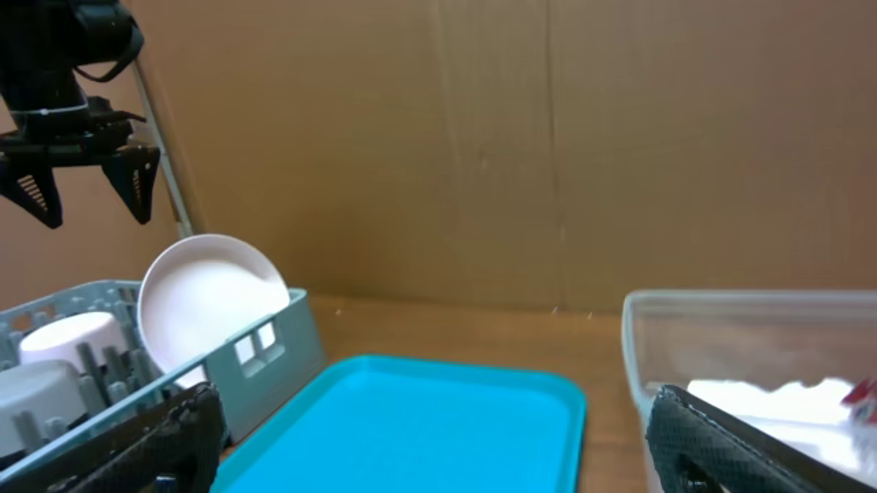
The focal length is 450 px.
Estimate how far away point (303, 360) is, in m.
0.546
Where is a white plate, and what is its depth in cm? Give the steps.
Location: (214, 286)
Edges: (139, 329), (264, 255)
Apparent size = √((264 - 139)² + (329 - 255)²) = 145 px
Real size ≈ 16.6 cm
Distance from the camera = focal length · real size / apparent size = 450 · 16.6 / 145 = 51.5 cm
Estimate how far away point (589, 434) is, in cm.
39.9
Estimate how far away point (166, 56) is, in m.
0.817
